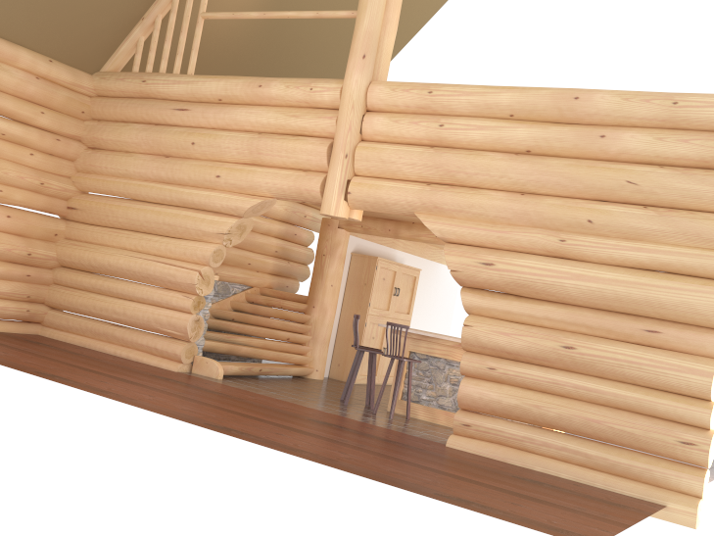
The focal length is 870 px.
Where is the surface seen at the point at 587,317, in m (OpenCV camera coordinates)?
(2.64, 0.57, 9.95)

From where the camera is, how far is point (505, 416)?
1028cm

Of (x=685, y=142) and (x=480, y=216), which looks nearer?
(x=685, y=142)

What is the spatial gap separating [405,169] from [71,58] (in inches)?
246

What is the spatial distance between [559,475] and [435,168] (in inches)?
161

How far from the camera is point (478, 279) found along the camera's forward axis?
1058 centimetres

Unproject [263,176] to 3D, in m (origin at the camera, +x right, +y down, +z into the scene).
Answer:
(-1.33, -1.30, 12.46)

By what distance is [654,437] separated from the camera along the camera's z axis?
9277 millimetres

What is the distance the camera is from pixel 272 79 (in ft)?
41.8

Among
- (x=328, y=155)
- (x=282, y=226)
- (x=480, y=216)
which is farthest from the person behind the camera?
(x=282, y=226)

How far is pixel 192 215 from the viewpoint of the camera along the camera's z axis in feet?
43.3

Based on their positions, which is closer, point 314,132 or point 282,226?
point 314,132

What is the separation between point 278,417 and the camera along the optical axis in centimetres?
1019

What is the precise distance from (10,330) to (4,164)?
8.65 ft

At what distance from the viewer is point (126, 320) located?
13.5 metres

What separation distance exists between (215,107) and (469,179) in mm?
4417

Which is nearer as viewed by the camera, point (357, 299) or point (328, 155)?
point (328, 155)

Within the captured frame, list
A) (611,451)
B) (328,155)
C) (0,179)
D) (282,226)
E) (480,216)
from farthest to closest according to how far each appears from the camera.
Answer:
1. (282,226)
2. (0,179)
3. (328,155)
4. (480,216)
5. (611,451)

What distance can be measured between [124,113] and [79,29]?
4.63 feet

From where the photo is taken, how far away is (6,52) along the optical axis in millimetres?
13100

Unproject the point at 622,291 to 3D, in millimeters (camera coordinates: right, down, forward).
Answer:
(2951, 262, 9641)

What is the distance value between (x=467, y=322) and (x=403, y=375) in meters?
2.51

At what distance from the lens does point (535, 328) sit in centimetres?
1021
